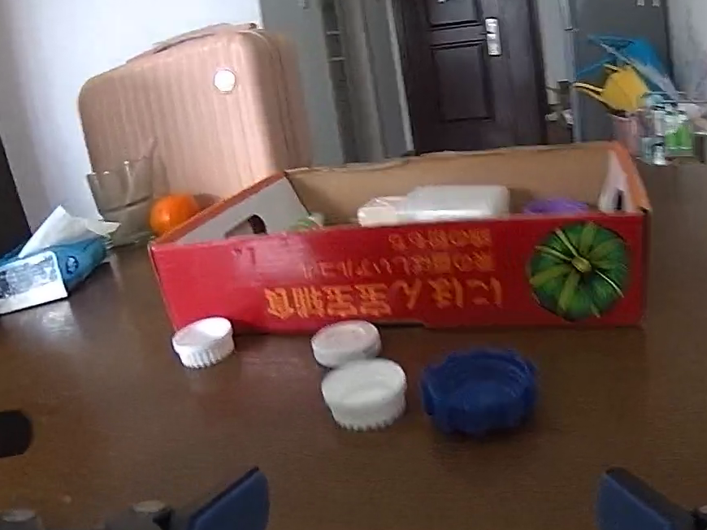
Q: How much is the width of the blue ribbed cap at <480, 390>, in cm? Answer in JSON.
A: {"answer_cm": 5.2}
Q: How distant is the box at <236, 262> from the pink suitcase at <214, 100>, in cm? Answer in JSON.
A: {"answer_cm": 40.7}
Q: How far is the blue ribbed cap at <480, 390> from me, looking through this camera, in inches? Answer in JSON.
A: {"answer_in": 10.6}
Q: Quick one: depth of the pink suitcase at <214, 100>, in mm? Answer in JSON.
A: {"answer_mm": 667}
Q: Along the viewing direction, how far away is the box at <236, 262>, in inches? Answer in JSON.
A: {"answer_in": 14.6}
